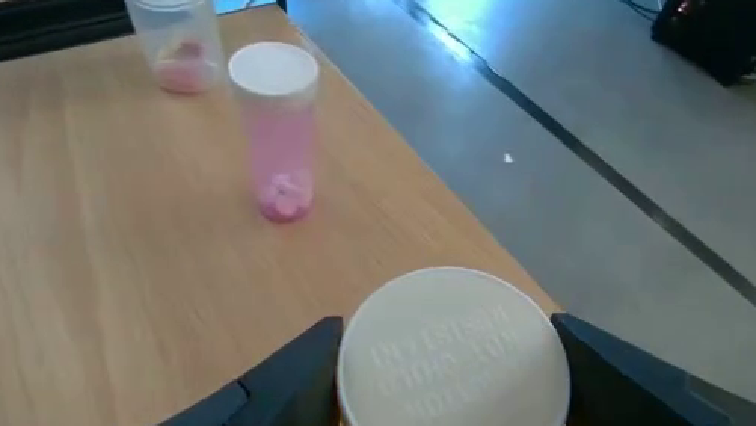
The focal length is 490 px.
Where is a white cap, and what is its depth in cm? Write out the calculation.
Pixel: (454, 379)
Edges: (338, 379), (569, 379)
Apparent size = 569 − 338 = 231 px
Real size ≈ 4.4 cm
Depth = focal length × real size ÷ apparent size = 490 × 4.4 ÷ 231 = 9.3 cm
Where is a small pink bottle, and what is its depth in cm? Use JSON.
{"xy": [273, 70], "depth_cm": 14.7}
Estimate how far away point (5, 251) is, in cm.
16.5
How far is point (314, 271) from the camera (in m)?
0.181
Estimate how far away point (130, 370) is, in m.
0.151
